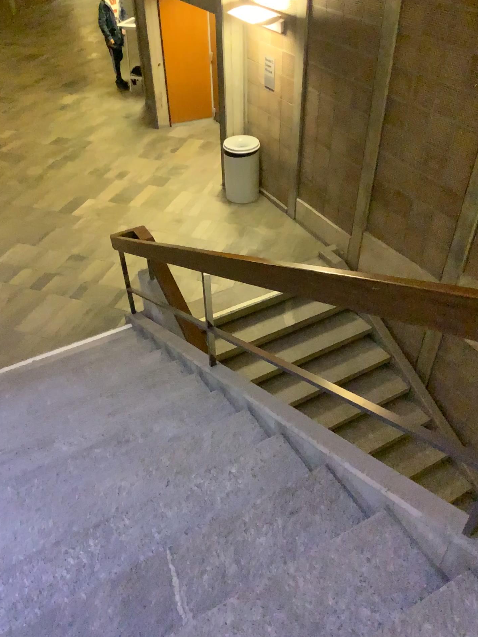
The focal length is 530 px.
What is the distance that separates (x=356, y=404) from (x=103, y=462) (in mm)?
1422

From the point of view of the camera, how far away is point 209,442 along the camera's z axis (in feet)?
8.58

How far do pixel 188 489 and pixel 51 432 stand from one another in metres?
1.25

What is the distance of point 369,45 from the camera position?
4.49 metres

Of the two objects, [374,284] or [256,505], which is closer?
[374,284]

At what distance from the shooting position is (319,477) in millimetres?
2115

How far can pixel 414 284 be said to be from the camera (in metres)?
1.40

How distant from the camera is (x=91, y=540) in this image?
210 centimetres

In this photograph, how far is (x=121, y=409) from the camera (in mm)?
3218

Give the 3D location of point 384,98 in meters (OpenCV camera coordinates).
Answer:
(1.25, -1.88, 4.54)

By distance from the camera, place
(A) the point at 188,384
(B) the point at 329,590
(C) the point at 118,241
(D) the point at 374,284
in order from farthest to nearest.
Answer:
(C) the point at 118,241
(A) the point at 188,384
(B) the point at 329,590
(D) the point at 374,284

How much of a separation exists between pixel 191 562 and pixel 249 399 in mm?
977

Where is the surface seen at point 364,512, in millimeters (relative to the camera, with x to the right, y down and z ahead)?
(456, 704, 1940)

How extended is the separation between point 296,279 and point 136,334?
2979 mm

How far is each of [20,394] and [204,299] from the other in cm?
181

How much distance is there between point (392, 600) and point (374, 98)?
4192 mm

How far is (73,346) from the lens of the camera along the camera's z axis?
4716mm

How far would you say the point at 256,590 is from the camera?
165 cm

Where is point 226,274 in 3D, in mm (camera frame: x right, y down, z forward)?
(-56, -200, 2398)

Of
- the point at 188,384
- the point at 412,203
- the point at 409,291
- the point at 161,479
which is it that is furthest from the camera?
the point at 412,203

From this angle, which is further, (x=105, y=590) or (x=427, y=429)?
(x=105, y=590)

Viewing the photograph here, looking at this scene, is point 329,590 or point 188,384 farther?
point 188,384

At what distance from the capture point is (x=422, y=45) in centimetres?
403
